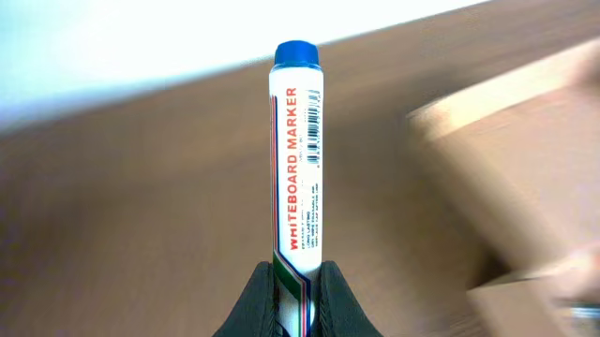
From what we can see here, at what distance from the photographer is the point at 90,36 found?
1.139 ft

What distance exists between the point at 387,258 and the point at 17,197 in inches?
17.90

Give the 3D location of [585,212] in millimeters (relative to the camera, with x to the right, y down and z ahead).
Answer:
(204, 31, 215)

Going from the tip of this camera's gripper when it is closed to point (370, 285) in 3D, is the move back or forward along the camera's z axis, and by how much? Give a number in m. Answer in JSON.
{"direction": "forward", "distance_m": 0.201}

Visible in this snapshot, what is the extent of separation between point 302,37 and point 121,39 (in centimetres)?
22.9

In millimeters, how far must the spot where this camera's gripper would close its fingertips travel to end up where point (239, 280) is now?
237

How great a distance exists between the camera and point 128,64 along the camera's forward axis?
15.37 inches

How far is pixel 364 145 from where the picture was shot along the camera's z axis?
1.195ft

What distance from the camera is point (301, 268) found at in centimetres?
7.9

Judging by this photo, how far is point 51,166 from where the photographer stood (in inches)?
15.58

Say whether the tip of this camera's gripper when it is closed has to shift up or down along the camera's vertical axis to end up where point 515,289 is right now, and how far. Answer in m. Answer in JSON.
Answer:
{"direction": "down", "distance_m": 0.051}

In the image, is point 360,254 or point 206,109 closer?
point 360,254

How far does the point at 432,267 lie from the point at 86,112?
488 millimetres

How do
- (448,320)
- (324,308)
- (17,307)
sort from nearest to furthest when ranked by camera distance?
(324,308), (448,320), (17,307)

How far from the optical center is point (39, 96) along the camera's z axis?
39.4 cm

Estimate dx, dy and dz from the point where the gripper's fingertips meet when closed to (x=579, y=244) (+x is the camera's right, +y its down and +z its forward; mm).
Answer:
(190, 17, 108)

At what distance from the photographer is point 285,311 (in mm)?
80

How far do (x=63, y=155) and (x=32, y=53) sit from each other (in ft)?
0.419

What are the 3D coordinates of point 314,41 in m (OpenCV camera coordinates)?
(0.020, -0.186, 0.441)

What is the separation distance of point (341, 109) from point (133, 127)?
0.920 feet

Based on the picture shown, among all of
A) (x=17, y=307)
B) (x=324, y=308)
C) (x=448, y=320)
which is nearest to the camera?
(x=324, y=308)

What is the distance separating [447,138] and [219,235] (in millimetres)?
249

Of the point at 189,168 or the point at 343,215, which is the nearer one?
the point at 343,215

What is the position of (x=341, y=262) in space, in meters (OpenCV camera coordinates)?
(0.042, 0.094, 0.308)

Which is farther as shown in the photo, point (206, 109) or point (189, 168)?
point (206, 109)

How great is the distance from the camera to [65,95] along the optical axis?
1.318ft

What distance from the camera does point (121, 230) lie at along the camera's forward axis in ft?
1.136
